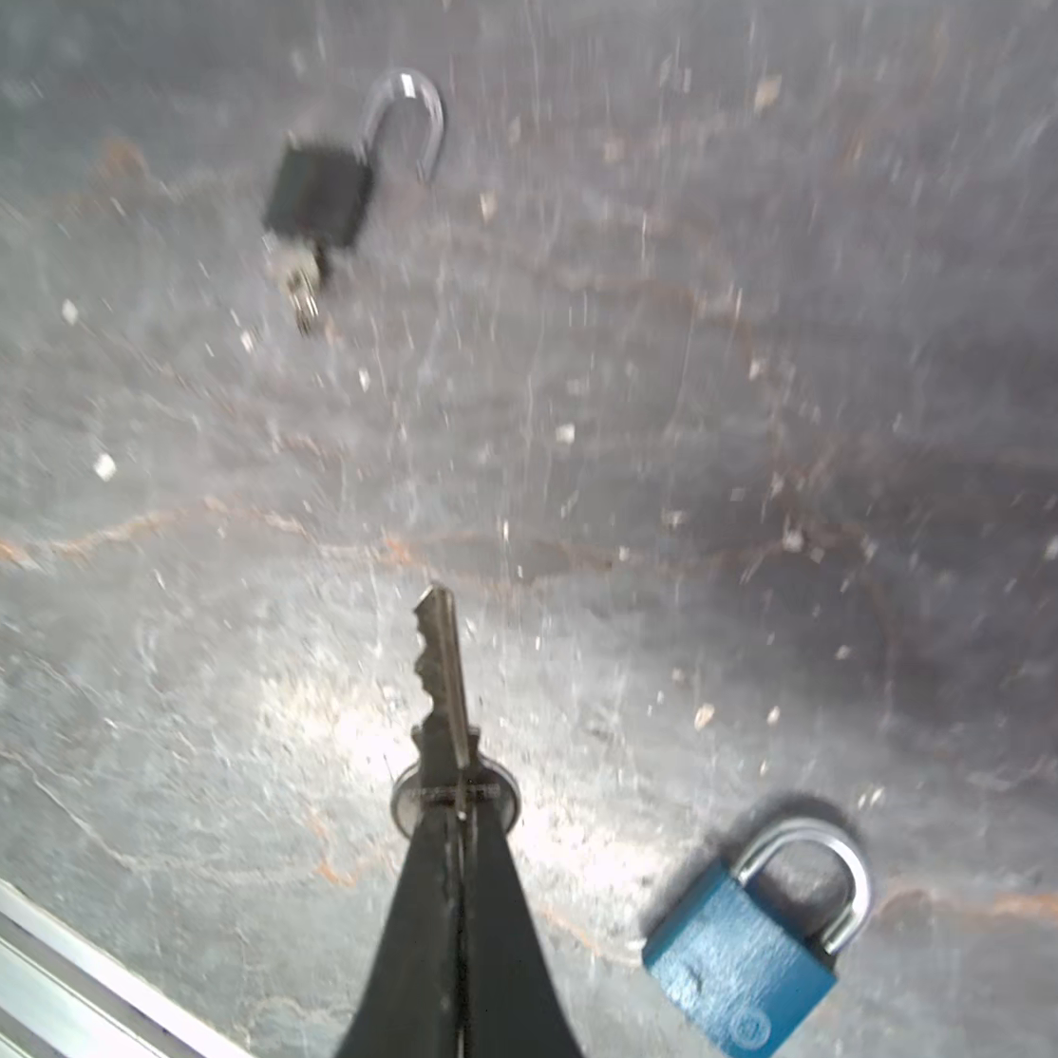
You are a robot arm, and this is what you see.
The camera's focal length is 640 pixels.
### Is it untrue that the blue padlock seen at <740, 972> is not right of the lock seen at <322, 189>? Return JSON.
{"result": "yes"}

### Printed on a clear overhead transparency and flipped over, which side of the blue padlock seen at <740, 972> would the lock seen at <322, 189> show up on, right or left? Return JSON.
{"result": "right"}

